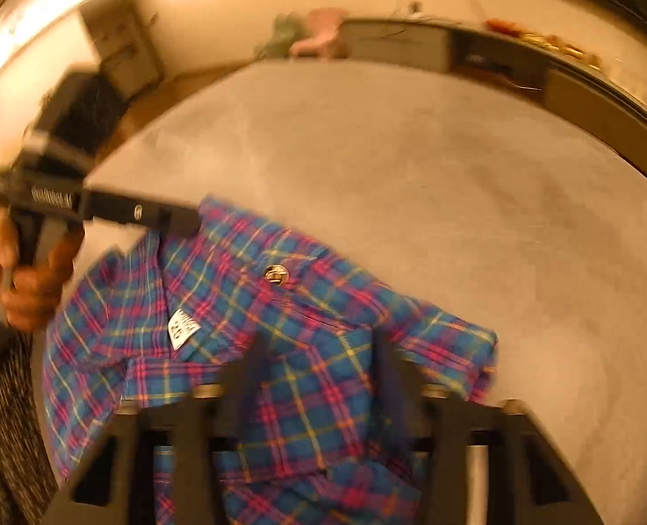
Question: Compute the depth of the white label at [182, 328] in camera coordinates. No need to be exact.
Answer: 14 centimetres

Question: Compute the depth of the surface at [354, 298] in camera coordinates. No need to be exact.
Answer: 13 centimetres

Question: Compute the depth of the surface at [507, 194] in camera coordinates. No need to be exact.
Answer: 18 centimetres

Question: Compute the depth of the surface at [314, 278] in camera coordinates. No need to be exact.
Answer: 14 centimetres

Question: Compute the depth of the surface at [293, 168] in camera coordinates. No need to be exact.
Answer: 23 centimetres

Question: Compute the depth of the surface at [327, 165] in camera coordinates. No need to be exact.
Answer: 22 centimetres

